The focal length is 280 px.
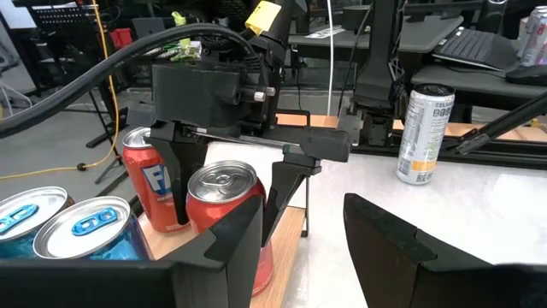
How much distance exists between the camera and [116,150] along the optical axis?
2262 mm

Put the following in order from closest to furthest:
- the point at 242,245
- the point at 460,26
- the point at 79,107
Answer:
the point at 242,245
the point at 460,26
the point at 79,107

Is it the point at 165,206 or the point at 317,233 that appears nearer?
the point at 165,206

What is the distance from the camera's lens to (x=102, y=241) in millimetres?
152

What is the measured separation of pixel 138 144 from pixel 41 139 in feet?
10.065

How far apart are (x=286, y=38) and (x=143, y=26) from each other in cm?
245.4

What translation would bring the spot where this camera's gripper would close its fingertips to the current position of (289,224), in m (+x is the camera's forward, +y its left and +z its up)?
(0.221, -0.006, -0.062)

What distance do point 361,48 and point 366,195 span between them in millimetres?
489

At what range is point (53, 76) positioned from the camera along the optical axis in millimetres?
3287

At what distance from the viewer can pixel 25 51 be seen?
3067mm

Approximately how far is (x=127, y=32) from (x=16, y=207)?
2576 mm

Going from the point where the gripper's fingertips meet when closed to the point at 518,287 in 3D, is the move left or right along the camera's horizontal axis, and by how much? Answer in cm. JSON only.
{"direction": "right", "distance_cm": 2.3}

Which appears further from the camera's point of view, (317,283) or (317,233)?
(317,233)

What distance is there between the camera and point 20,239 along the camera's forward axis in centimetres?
16.2

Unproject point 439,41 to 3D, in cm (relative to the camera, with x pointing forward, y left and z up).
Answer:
(79.7, -47.7, 33.5)

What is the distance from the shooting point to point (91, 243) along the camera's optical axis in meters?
0.151

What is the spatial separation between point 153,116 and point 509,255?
418mm

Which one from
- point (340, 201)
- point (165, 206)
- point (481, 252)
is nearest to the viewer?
point (165, 206)

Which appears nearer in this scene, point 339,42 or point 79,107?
point 339,42

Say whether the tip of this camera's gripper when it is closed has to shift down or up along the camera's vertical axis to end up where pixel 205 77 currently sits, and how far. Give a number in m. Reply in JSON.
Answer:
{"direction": "up", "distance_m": 0.064}

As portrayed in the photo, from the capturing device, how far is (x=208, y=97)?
160 millimetres

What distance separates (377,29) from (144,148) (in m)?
0.377

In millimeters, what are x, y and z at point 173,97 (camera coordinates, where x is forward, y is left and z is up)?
(171, 63, 36)

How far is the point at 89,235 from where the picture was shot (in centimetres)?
15.6

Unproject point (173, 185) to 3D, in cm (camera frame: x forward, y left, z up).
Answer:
(23.6, 8.8, -2.4)

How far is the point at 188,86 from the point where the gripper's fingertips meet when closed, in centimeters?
10.3

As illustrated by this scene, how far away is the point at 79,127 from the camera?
8.915ft
